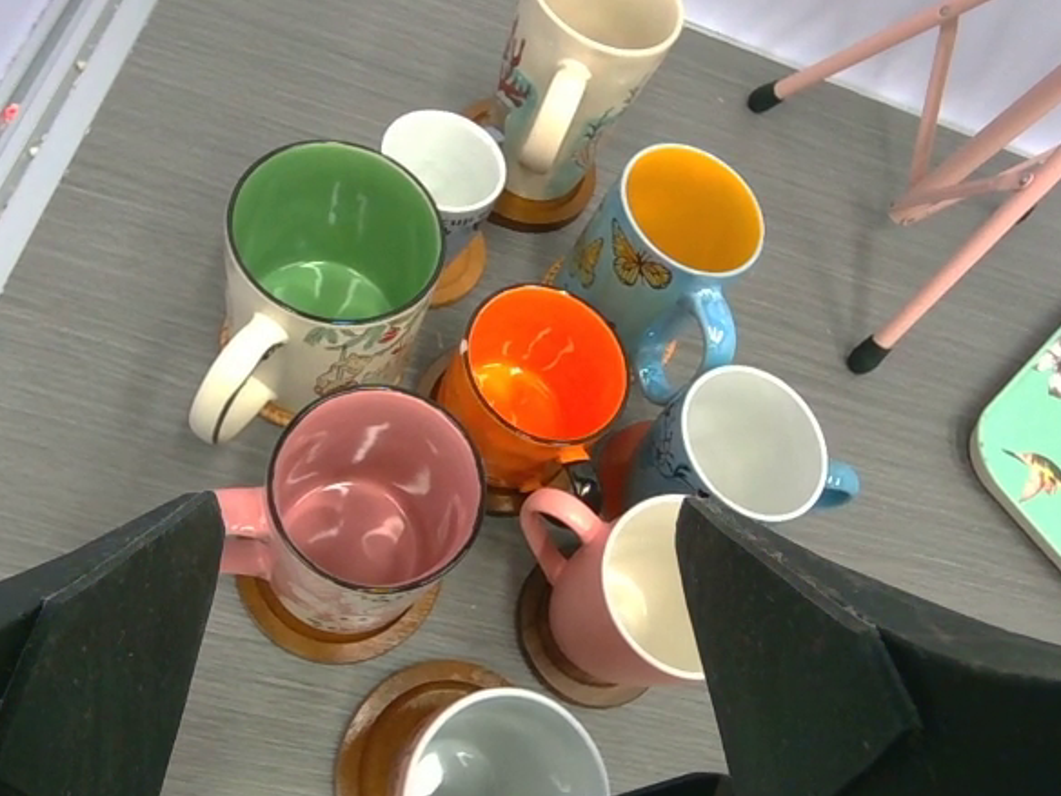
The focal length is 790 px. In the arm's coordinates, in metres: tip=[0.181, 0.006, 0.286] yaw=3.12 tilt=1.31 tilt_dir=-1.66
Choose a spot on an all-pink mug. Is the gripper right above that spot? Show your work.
All-pink mug: pixel (356, 524)
Where the gripper would land: (316, 676)
Offset right in the picture ≈ 0.013 m
Offset up in the picture ≈ 0.075 m
Picture right, in the arm's axes = (cos(yaw), sin(yaw)) = (cos(3.12), sin(3.12)) = (-1.000, 0.022)
Picture up, in the arm's axes = (-sin(yaw), cos(yaw)) = (-0.022, -1.000)
Move = offset right * picture right + offset up * picture up = 0.013 * (-1.000, 0.022) + 0.075 * (-0.022, -1.000) = (-0.015, -0.075) m
Goal = tip + move = (0.181, 0.006) + (-0.015, -0.075) = (0.166, -0.069) m
Distance to move = sqrt((-0.015)^2 + (-0.075)^2) = 0.076 m
Lined up (within 0.02 m)? 0.076 >= 0.02, so no
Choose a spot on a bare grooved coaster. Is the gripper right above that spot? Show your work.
Bare grooved coaster: pixel (411, 696)
Where the gripper would land: (316, 676)
Offset right in the picture ≈ 0.046 m
Offset up in the picture ≈ -0.010 m
Picture right, in the arm's axes = (cos(yaw), sin(yaw)) = (cos(3.12), sin(3.12)) = (-1.000, 0.022)
Picture up, in the arm's axes = (-sin(yaw), cos(yaw)) = (-0.022, -1.000)
Move = offset right * picture right + offset up * picture up = 0.046 * (-1.000, 0.022) + (-0.010) * (-0.022, -1.000) = (-0.046, 0.011) m
Goal = tip + move = (0.181, 0.006) + (-0.046, 0.011) = (0.135, 0.017) m
Distance to move = sqrt((-0.046)^2 + 0.011^2) = 0.047 m
Lined up (within 0.02 m)? 0.047 >= 0.02, so no
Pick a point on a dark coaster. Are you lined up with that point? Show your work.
Dark coaster: pixel (560, 676)
Where the gripper would land: (316, 676)
Offset right in the picture ≈ 0.127 m
Offset up in the picture ≈ 0.002 m
Picture right, in the arm's axes = (cos(yaw), sin(yaw)) = (cos(3.12), sin(3.12)) = (-1.000, 0.022)
Picture up, in the arm's axes = (-sin(yaw), cos(yaw)) = (-0.022, -1.000)
Move = offset right * picture right + offset up * picture up = 0.127 * (-1.000, 0.022) + 0.002 * (-0.022, -1.000) = (-0.127, 0.001) m
Goal = tip + move = (0.181, 0.006) + (-0.127, 0.001) = (0.054, 0.007) m
Distance to move = sqrt((-0.127)^2 + 0.001^2) = 0.127 m
Lined up (within 0.02 m)? 0.127 >= 0.02, so no
